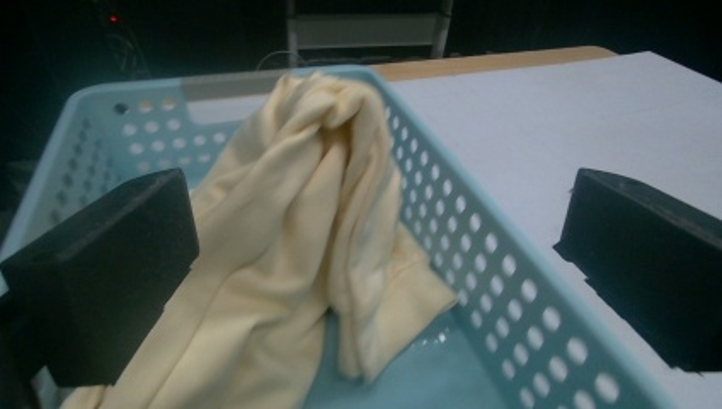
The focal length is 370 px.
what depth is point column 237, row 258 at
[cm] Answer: 17.2 cm.
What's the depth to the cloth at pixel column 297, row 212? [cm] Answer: Close to 16.9 cm.
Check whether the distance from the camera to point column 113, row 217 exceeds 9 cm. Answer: no
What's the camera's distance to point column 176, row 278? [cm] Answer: Looks like 7.6 cm.
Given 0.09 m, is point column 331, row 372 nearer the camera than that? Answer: no
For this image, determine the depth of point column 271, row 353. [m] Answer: That's 0.181 m.
